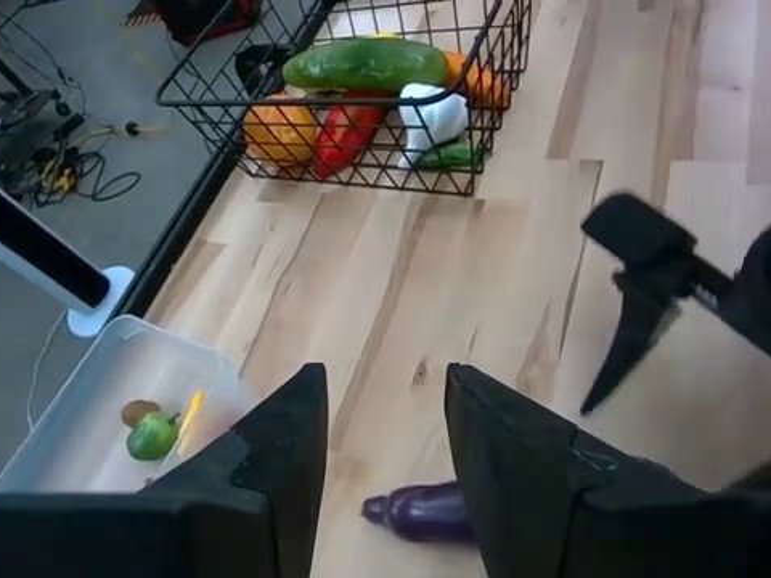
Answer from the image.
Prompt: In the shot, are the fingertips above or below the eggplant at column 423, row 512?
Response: above

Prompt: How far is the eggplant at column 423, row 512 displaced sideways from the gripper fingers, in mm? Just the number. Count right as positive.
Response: 35

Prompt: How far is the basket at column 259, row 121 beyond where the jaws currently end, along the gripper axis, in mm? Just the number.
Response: 415

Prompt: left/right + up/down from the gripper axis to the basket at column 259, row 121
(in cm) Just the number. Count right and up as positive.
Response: (-8.7, 4.1)

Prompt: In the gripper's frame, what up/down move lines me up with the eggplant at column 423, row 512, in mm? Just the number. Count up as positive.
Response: -155

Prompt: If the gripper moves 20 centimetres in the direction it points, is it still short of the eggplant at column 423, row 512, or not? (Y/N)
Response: N

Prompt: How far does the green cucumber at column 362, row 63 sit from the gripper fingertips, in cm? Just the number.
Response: 41.5

